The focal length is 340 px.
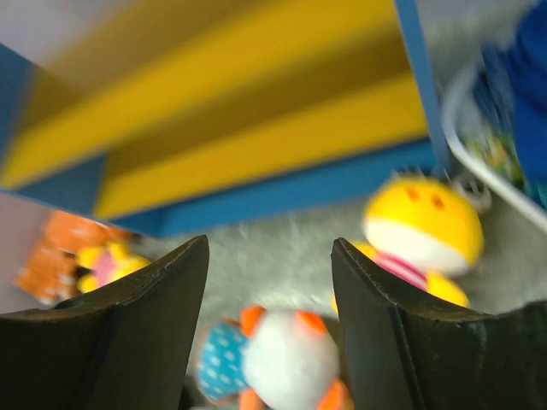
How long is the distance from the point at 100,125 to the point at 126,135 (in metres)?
0.040

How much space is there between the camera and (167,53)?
0.311 meters

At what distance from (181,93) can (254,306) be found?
29.3cm

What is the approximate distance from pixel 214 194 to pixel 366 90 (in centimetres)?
33.7

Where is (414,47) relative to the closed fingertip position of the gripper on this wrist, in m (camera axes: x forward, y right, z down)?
(0.075, 0.096, -0.124)

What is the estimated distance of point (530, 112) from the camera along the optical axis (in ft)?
0.948

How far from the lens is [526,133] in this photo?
0.945 ft

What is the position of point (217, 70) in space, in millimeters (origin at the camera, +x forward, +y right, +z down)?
(265, -49, -105)

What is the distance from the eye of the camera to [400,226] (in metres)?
0.346

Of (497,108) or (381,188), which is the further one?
(381,188)

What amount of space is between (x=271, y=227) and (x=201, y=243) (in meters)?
0.390

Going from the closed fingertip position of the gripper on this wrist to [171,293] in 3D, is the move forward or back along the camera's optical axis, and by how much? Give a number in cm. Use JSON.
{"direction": "back", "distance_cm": 5.0}

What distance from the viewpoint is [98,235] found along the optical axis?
64.4cm

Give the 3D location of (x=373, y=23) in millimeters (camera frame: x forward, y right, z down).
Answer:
(205, 58, -111)

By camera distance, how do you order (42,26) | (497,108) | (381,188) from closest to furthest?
(497,108)
(381,188)
(42,26)

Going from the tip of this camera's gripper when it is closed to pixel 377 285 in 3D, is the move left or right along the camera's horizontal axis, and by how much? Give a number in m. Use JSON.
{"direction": "right", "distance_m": 0.031}

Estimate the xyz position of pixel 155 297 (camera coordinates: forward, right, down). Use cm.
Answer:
(8.8, -3.3, 2.5)

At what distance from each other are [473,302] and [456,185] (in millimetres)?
129

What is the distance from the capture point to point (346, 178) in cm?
47.5

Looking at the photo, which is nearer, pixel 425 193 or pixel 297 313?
pixel 425 193

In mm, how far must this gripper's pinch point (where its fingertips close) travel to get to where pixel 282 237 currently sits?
361

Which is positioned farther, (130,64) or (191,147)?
(191,147)

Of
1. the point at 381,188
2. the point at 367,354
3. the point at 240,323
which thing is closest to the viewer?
the point at 367,354

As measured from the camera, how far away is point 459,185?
371mm

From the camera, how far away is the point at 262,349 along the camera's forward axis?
37.9 cm

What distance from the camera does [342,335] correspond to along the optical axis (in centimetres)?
41.9

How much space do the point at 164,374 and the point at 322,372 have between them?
0.311 metres
